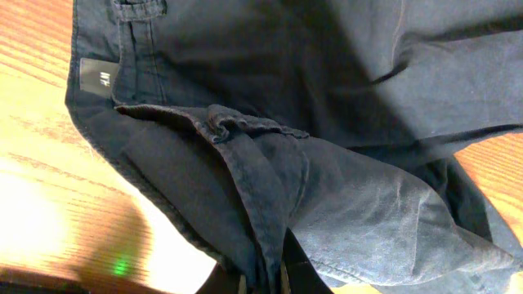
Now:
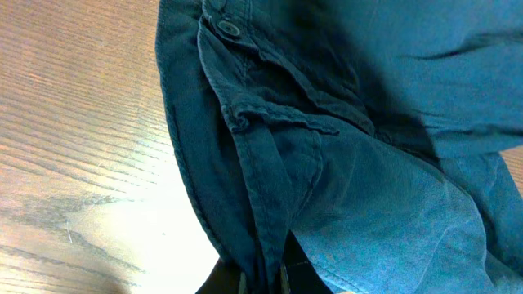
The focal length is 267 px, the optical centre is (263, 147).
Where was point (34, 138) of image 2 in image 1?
[54, 47]
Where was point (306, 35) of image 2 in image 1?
out of view
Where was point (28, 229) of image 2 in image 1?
[50, 144]
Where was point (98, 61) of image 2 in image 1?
out of view
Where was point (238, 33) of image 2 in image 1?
out of view
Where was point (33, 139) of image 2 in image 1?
[53, 48]
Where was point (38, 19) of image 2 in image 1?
out of view
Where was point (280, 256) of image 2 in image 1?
on the gripper
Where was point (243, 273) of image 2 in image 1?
on the gripper
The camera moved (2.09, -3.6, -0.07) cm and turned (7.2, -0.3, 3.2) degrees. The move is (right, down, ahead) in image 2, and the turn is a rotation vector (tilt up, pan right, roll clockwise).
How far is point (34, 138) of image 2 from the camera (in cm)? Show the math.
In image 1: (54, 47)
Lens distortion: small
Corrected for the turn = (54, 47) rotated by (-7.2, 0.3, -3.2) degrees = (59, 95)
Parallax in y = 95 - 138 = -43 px
Pixels from centre = 95 - 147 = -52 px
Depth = (focal length * move down - pixels from centre * move ahead) / parallax = (267 * (-3.6) - (-52) * (-0.07)) / (-43) = (-961.2 - 3.64) / (-43) = -964.84 / (-43) = 22.4 cm
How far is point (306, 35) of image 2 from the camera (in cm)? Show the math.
In image 1: out of view, so can't triangulate
Estimated depth: about 23.9 cm
